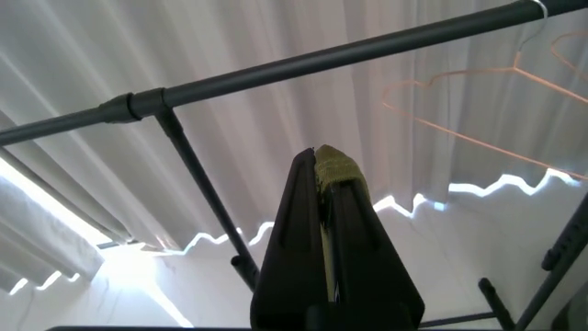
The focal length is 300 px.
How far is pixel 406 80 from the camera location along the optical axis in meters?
1.059

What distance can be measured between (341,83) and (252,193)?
676 millimetres

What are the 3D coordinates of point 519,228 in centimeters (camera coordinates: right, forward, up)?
(99.0, 129.4, -26.9)

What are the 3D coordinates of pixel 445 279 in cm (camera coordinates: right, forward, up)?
(62.0, 121.0, -46.2)

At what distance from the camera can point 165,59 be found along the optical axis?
0.972m

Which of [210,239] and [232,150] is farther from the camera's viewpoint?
[210,239]

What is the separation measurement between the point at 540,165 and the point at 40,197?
89.68 inches

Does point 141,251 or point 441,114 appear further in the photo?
point 141,251

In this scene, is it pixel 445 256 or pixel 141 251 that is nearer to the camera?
pixel 445 256

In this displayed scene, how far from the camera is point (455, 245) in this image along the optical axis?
1304 millimetres

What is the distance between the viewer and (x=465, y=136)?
1231 mm

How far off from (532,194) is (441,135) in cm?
61.0

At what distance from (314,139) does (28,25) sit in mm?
999

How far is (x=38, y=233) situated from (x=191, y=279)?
0.744 metres

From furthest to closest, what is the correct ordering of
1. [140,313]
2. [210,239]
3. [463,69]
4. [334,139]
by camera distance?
1. [210,239]
2. [140,313]
3. [334,139]
4. [463,69]

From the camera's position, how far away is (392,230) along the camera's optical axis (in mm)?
1423

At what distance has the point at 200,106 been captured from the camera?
108.8 cm

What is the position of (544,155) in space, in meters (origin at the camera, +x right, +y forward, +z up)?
(1.112, 1.308, 0.050)

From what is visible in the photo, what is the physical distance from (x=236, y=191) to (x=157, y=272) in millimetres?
644

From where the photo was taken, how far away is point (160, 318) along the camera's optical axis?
1.365m

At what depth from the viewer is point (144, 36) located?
0.915 m

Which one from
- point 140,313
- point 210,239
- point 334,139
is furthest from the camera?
point 210,239

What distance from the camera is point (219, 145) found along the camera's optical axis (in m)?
1.225
